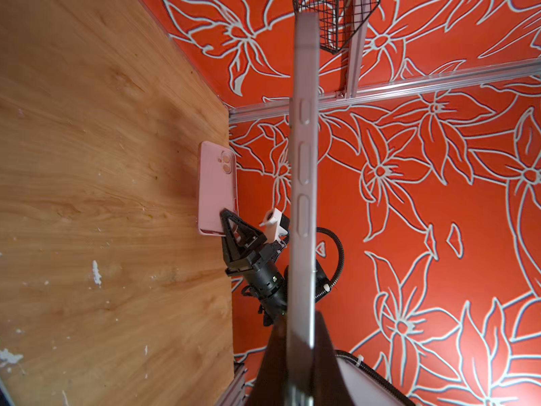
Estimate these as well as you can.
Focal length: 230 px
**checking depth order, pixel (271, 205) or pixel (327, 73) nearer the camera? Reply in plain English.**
pixel (327, 73)

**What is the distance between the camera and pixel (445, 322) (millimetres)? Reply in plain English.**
It's about 559 millimetres away.

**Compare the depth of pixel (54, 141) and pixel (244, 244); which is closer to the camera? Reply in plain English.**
The closer one is pixel (54, 141).

